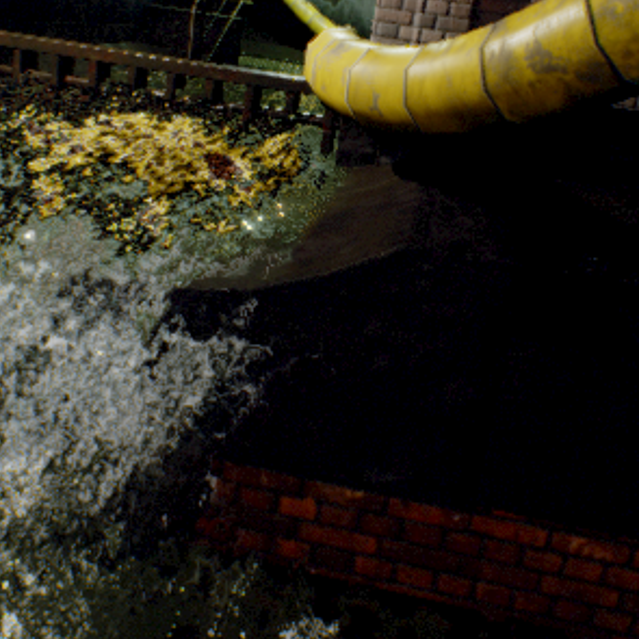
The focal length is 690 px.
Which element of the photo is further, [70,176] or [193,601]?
[70,176]

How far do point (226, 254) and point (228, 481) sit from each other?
921 millimetres

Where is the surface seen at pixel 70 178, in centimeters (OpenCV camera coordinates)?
(-156, -90, 435)

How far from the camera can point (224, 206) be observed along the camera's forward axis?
3.73 metres

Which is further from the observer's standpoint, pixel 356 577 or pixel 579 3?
pixel 356 577

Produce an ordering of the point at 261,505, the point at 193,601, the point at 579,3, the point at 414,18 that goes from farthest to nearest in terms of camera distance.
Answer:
1. the point at 414,18
2. the point at 193,601
3. the point at 261,505
4. the point at 579,3

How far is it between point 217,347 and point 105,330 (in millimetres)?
444

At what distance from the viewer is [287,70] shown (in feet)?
41.1

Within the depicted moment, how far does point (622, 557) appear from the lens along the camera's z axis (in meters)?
2.83

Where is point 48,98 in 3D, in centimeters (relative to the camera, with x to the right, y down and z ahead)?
(-217, -178, 544)

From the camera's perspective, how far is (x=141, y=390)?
9.26 feet

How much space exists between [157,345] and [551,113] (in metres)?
1.70

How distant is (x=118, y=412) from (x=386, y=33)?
2916 mm

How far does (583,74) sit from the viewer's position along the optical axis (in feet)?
6.84

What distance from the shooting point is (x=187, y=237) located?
10.5ft

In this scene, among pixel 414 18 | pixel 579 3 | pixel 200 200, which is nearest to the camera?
pixel 579 3

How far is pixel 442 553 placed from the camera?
2970 mm

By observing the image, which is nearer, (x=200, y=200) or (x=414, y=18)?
(x=200, y=200)

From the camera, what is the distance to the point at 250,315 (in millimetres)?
2611

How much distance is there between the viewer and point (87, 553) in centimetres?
330

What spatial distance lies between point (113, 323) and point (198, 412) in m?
0.47

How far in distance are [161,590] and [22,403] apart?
1.01 m

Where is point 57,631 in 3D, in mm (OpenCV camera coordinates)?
(-1248, 1446, 3783)
